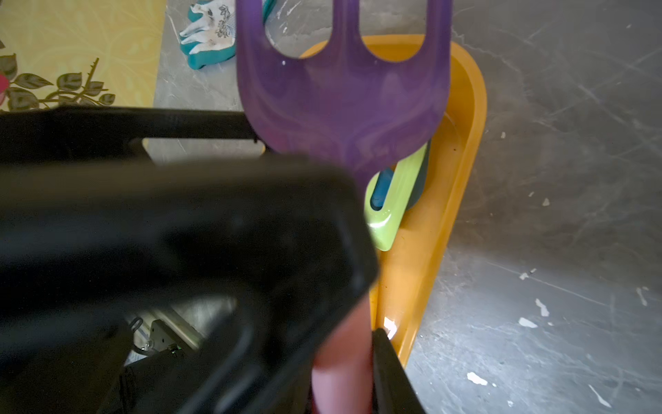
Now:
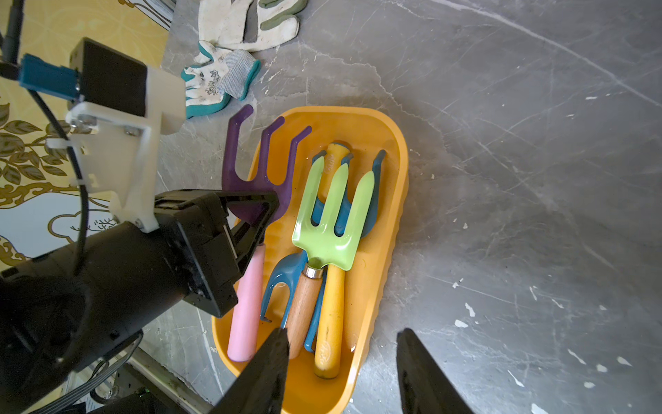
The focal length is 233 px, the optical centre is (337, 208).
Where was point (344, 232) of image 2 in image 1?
[383, 205]
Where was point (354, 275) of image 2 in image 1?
[392, 255]
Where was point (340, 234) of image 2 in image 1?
[378, 207]
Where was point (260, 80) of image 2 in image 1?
[277, 16]
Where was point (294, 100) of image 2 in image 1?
[319, 38]
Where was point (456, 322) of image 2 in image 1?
[521, 320]
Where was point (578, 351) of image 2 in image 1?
out of view
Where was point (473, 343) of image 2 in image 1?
[543, 347]
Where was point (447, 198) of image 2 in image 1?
[522, 165]
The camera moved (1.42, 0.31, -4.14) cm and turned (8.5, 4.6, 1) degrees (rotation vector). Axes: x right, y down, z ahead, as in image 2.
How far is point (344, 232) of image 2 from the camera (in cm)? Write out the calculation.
In image 1: (383, 205)
Lens distortion: small
Without the rotation = (383, 205) rotated by (-8.5, -4.6, -1) degrees = (364, 239)
Parallax in x = 364 - 344 = 20 px
Pixels from centre = 364 - 337 = 27 px
Depth = (focal length * move right - pixels from centre * move ahead) / parallax = (233 * 1.42 - 27 * (-4.14)) / 20 = (330.86 - (-111.78)) / 20 = 442.64 / 20 = 22.1 cm
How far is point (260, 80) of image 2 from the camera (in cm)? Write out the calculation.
In image 1: (277, 16)
Lens distortion: small, but non-square pixels can throw off triangulation
Estimated depth: about 37.2 cm
